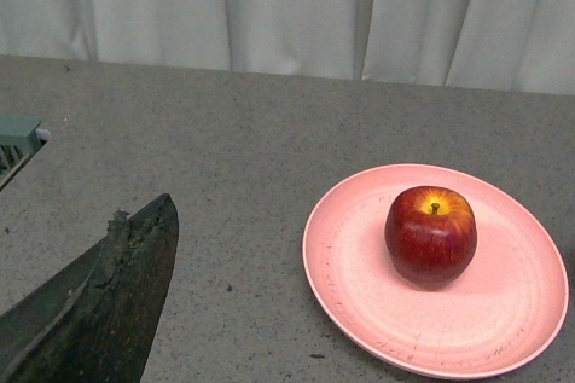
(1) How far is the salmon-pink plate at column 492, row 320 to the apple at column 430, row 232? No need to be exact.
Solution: 9 cm
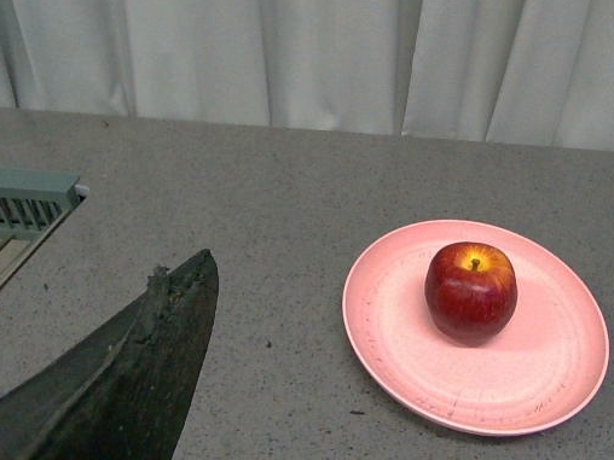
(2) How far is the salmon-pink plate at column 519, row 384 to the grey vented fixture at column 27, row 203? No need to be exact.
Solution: 61 cm
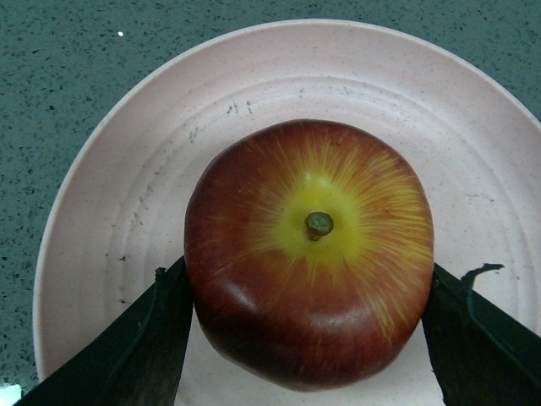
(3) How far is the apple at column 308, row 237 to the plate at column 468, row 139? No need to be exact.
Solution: 12 cm
